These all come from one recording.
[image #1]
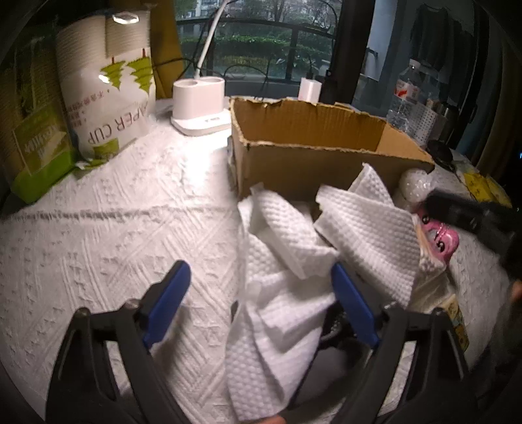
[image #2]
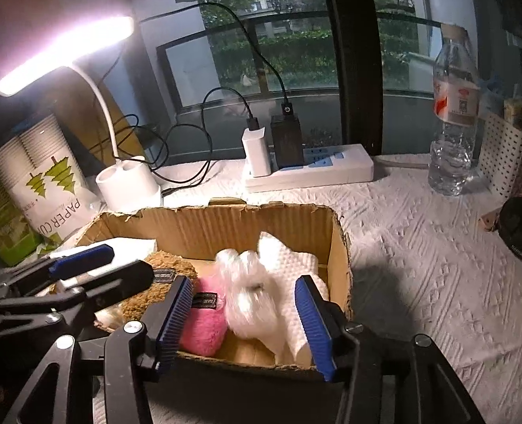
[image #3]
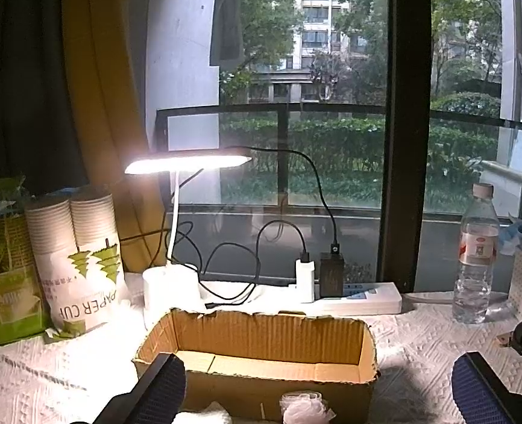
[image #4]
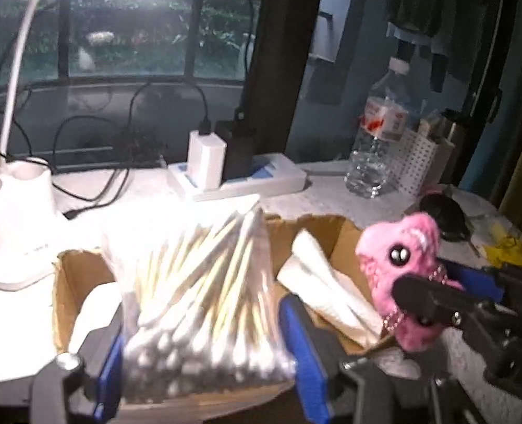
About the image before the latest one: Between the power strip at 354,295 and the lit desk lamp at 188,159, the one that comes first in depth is the lit desk lamp.
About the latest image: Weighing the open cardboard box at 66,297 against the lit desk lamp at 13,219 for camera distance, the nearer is the open cardboard box.
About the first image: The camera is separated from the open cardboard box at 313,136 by 27 cm.
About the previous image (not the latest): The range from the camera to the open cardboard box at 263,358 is 46 cm.
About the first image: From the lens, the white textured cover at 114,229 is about 15 cm away.
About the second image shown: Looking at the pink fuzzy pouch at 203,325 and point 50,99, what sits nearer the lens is the pink fuzzy pouch at 203,325.
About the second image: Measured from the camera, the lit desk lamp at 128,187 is 34 cm away.
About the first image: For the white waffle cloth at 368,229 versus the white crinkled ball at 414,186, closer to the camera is the white waffle cloth.
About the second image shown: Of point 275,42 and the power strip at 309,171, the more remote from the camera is point 275,42.
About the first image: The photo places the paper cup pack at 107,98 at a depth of 16 cm.
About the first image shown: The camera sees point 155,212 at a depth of 17 cm.
